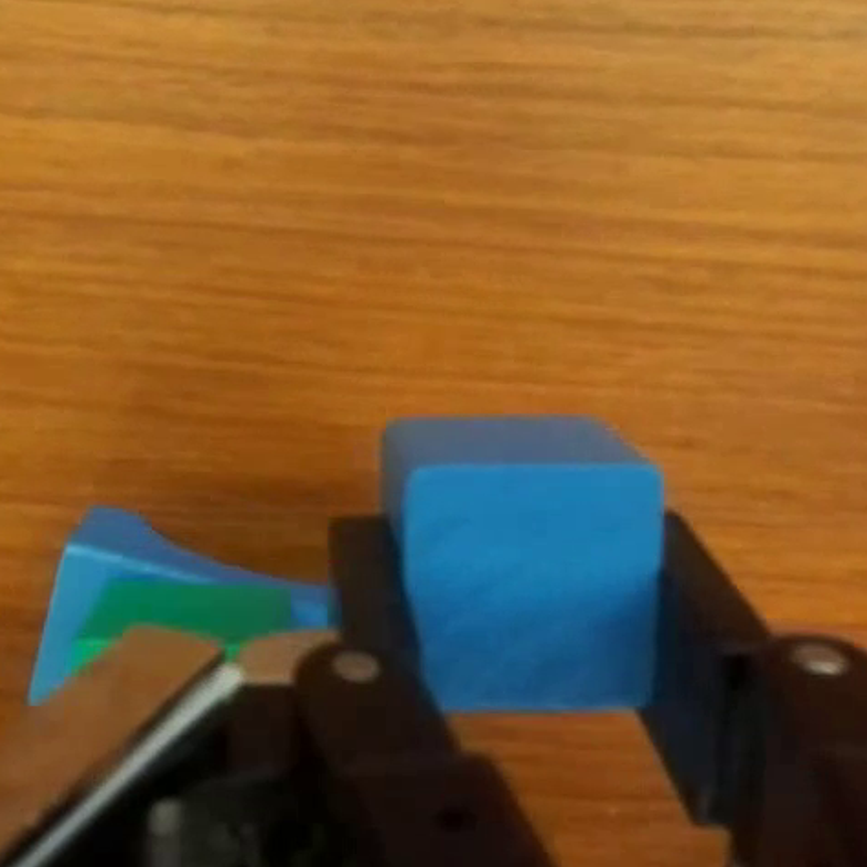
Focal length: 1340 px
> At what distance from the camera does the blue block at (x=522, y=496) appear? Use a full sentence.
Measured from the camera, the blue block at (x=522, y=496) is 15.9 centimeters away.
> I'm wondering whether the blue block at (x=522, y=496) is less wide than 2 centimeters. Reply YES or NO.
NO
